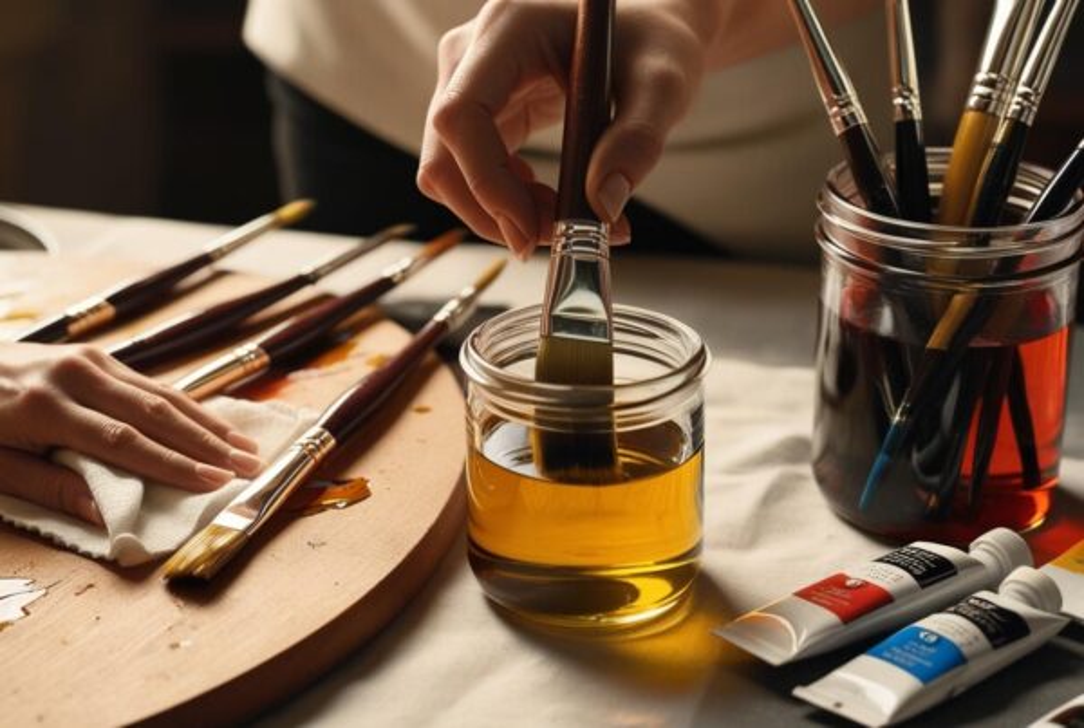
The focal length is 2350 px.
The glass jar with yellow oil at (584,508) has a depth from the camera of 70.9 cm.
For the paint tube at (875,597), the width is 2.1 cm.
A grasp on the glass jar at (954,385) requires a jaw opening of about 8.0 cm.
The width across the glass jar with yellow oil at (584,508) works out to 7.1 cm.
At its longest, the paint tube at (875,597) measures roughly 9.5 cm.
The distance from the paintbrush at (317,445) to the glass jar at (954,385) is 21.4 cm.
